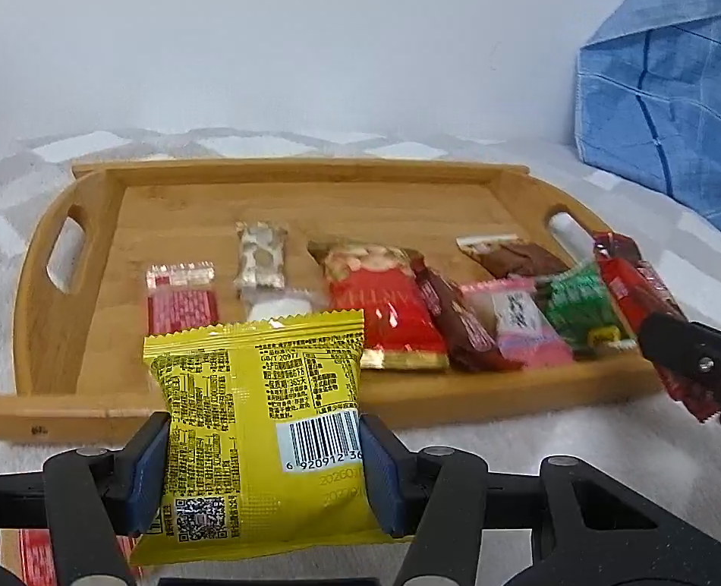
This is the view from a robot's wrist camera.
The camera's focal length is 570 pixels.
Query: Estimate depth: point [452, 355]. (Unit: inches)
Result: 10.4
Query: Q: distance between the brown wafer at [514, 259] and the pink candy at [526, 323] in inches?
Result: 3.1
Query: Which of the two, the yellow snack packet at [264, 418] or the pink-red packet at [182, 300], is further from the camera?
Result: pink-red packet
Query: Would the pink candy at [526, 323] be more than 23 in from the camera in this shot?
Result: no
Query: What's the 3D distance the green packet at [579, 300] to the brown bar at [461, 319] in inches?
Result: 3.2
Query: So how far is the pink-red packet at [182, 300] from the yellow snack packet at [264, 418] in inches?
Result: 6.2
Query: Which of these two is further from the camera: the brown bar at [461, 319], point [117, 438]?
Result: brown bar at [461, 319]
Query: I need the actual distance from the white nougat packet at [264, 259] to the big red packet at [382, 304], not the on-screen one. (Unit: inches)
Result: 3.3
